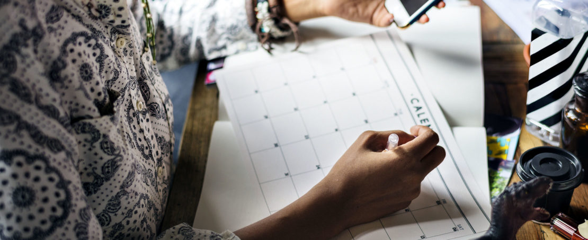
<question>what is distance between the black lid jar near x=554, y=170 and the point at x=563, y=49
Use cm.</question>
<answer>Looks like 17.9 cm.</answer>
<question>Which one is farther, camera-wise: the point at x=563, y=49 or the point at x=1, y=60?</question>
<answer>That would be the point at x=563, y=49.</answer>
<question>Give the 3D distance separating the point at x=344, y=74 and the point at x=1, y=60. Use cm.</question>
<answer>It's about 51.2 cm.</answer>
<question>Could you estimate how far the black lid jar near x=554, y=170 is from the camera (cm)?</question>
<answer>Its depth is about 70.4 cm.</answer>
